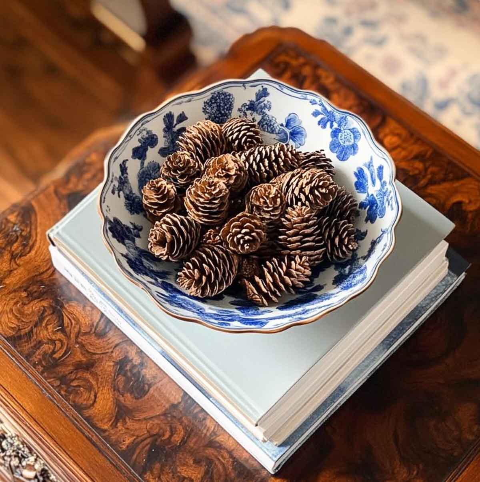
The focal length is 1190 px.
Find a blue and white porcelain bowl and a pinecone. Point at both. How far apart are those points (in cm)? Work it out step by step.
Blue and white porcelain bowl: at (275, 127), depth: about 111.8 cm
Pinecone: at (277, 279), depth: about 101.9 cm
Gap in the image plane: about 13.9 cm
Depth gap = 111.8 - 101.9 = 9.9 cm
Total distance = sqrt(gap in the image plane^2 + depth gap^2) = sqrt(13.9^2 + 9.9^2) = 17.1 cm
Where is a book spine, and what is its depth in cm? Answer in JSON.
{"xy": [160, 359], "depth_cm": 112.5}
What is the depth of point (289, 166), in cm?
105.8
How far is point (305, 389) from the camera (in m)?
1.06
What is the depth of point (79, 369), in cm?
113.5
